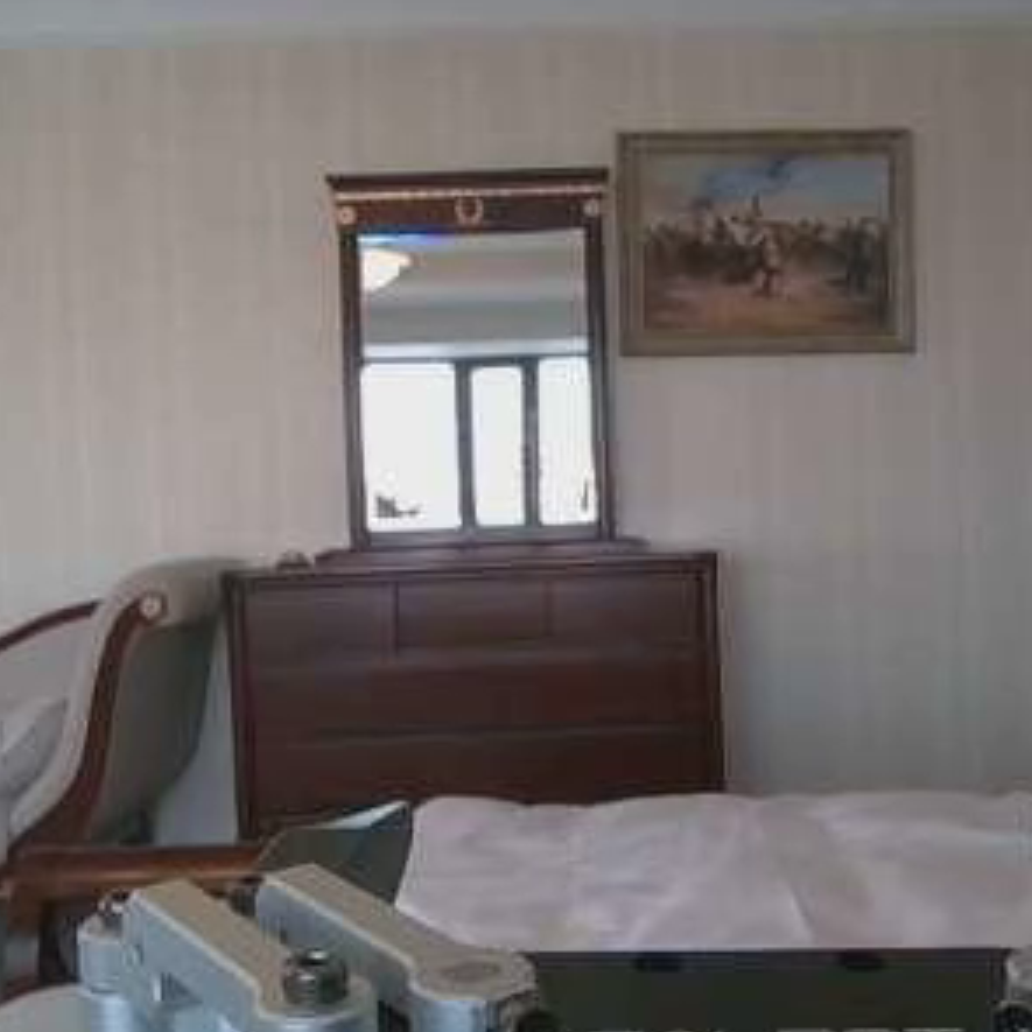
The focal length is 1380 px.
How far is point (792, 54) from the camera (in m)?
3.774
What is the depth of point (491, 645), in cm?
328.3
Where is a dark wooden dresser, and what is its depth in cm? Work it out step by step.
Position in the image: (397, 673)
Endpoints: (234, 702), (714, 651)
Span in pixels = √((714 − 234)² + (702 − 651)²) = 483 px
Actual span ≈ 114.2 cm
Depth = focal length × actual span ÷ span in pixels = 1380 × 114.2 ÷ 483 = 326.3 cm
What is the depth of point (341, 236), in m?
3.644
